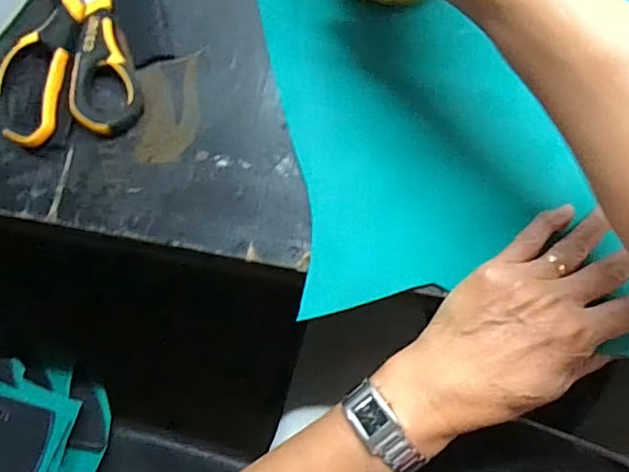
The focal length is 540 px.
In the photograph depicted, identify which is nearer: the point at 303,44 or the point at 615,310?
the point at 615,310

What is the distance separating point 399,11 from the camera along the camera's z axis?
0.362m

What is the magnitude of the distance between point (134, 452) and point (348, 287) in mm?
348

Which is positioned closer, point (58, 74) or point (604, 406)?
point (58, 74)

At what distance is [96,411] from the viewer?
21.23 inches

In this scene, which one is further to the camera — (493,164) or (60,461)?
(60,461)

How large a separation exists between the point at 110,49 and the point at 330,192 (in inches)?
6.80

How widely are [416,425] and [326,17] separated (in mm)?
266

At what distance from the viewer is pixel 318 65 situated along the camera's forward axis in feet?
1.189

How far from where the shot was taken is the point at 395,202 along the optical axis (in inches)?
13.38

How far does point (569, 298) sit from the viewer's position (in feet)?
0.935

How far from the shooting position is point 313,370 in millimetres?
529

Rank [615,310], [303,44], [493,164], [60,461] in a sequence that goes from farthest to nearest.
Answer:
[60,461]
[303,44]
[493,164]
[615,310]

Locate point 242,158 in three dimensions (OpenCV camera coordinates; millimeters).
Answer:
(-44, -49, 358)

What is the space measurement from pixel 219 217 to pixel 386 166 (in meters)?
0.111

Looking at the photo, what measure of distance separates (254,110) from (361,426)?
211mm

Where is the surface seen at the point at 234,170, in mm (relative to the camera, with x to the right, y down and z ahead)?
(-49, -41, 357)

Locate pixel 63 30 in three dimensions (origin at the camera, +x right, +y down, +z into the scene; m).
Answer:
(-0.161, -0.133, 0.376)

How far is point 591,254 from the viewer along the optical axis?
29.7 centimetres

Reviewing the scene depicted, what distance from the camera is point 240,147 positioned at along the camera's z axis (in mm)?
360

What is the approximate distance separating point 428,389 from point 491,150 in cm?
15.3

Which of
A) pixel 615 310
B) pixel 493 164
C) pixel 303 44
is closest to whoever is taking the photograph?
pixel 615 310

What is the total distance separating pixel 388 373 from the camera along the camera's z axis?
0.982ft
